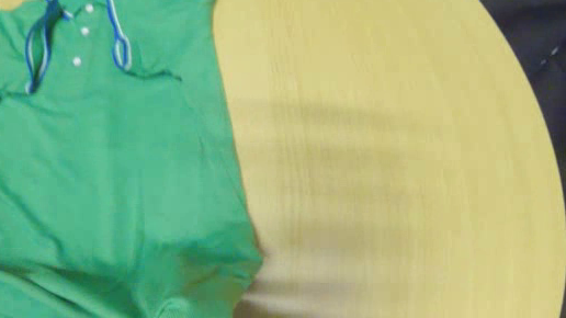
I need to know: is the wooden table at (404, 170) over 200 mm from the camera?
Yes

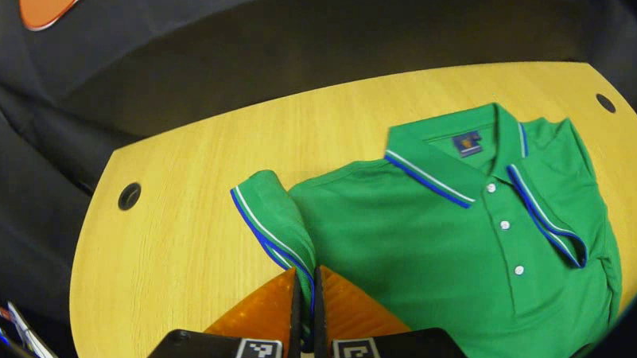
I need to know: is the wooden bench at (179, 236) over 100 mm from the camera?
Yes

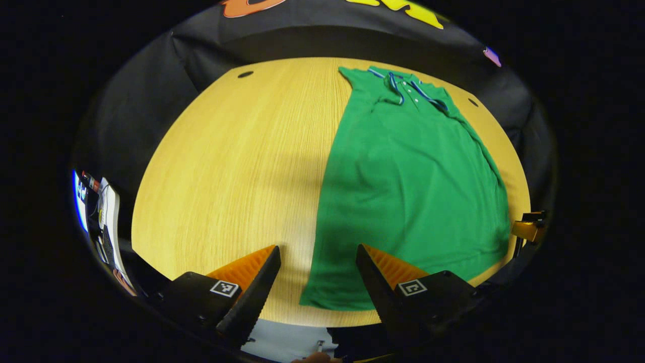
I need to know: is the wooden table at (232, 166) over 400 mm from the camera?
No

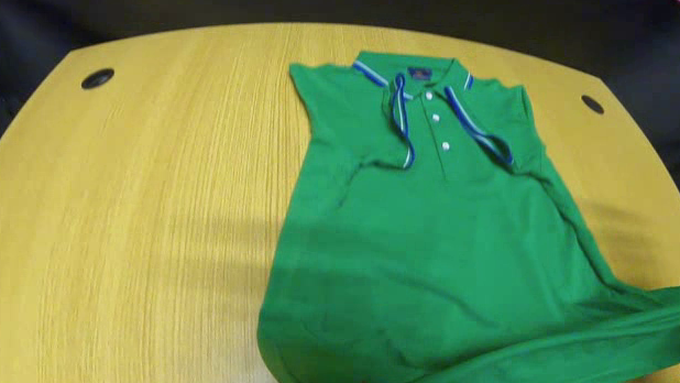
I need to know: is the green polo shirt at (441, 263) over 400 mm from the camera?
No

